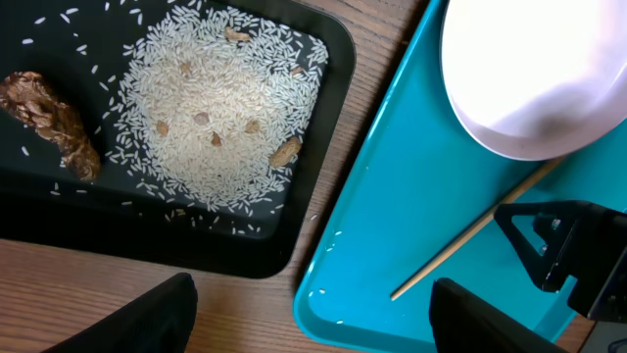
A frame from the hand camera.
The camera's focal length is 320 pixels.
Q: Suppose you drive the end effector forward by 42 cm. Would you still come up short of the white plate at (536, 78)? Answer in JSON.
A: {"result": false}
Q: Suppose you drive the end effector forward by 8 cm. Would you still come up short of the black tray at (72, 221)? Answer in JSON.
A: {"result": true}
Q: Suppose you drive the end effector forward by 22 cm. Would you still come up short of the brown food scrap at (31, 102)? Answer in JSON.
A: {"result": false}
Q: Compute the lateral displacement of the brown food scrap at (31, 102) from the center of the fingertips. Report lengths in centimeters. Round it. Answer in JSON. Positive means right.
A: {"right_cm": -17}
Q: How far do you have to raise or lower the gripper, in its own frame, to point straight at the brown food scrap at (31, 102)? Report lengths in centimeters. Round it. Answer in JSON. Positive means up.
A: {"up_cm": 3}
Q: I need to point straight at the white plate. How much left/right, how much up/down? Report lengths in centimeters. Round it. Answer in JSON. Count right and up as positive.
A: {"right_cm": 18, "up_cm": 3}
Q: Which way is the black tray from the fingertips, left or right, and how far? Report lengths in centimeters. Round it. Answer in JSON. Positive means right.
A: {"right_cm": -18}
